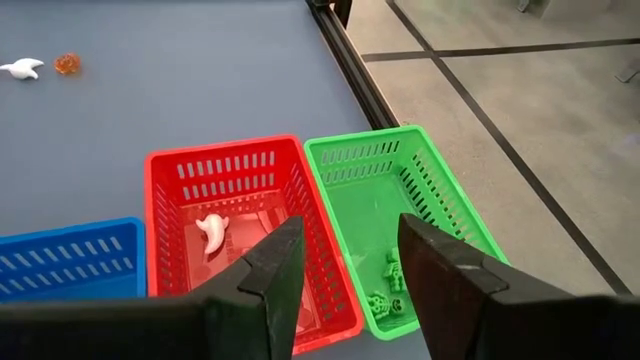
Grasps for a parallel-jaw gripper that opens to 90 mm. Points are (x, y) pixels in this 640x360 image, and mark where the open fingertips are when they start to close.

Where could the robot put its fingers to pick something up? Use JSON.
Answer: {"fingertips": [[371, 271], [406, 269]]}

